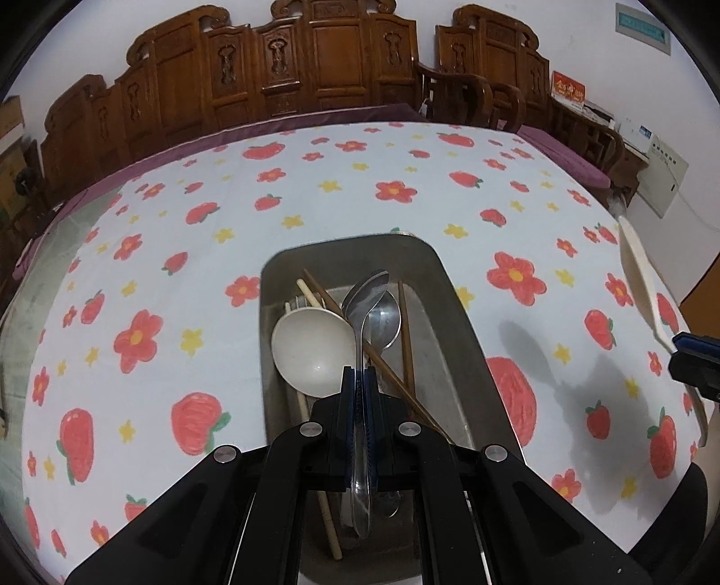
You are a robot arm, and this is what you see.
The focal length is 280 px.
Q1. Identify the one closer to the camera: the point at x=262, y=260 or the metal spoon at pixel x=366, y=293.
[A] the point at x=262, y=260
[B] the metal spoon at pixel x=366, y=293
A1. [B] the metal spoon at pixel x=366, y=293

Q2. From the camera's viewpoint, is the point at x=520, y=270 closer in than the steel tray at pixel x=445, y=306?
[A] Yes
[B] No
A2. [B] No

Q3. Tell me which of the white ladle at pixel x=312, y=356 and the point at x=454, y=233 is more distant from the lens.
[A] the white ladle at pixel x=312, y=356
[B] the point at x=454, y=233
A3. [B] the point at x=454, y=233

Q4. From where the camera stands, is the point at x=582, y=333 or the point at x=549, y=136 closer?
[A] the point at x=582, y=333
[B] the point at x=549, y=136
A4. [A] the point at x=582, y=333

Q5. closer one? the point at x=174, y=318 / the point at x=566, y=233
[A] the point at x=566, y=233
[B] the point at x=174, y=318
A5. [B] the point at x=174, y=318

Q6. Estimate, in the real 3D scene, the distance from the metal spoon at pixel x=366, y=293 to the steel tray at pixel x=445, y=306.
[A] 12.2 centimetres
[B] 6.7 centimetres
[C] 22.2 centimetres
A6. [B] 6.7 centimetres

